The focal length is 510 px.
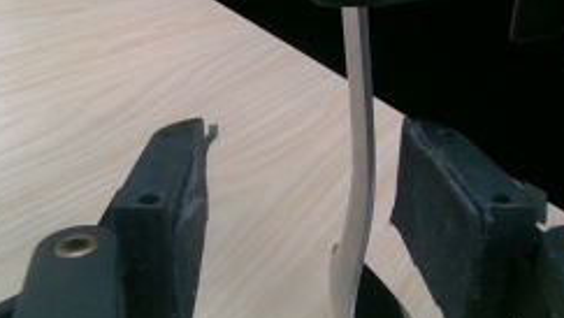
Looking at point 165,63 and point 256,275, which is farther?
point 165,63

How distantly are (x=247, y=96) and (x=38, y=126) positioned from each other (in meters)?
0.163

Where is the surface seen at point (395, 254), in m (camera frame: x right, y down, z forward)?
(0.071, 0.059, 0.323)

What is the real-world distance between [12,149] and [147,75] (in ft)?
0.421

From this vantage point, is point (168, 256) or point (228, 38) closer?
point (168, 256)

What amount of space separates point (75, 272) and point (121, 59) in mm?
363

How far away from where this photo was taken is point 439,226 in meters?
0.088

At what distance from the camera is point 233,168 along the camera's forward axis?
0.338m

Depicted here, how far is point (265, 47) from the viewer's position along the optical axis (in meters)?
0.487

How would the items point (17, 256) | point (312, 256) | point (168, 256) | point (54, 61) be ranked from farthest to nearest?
point (54, 61)
point (312, 256)
point (17, 256)
point (168, 256)

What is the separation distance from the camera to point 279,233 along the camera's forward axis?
30.6 cm

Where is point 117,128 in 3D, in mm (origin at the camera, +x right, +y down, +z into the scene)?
(-110, -20, 331)

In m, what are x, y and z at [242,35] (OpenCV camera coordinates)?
(-0.039, -0.122, 0.492)

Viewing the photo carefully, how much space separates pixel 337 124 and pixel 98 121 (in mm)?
191

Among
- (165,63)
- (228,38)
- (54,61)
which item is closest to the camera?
(54,61)

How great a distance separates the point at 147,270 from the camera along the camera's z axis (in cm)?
7.2

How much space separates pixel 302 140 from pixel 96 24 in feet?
0.681

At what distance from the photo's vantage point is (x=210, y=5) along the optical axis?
0.522 metres

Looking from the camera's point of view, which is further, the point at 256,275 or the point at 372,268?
the point at 372,268

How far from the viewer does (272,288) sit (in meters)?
0.273

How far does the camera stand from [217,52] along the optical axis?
450 mm

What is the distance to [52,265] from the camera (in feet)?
0.207
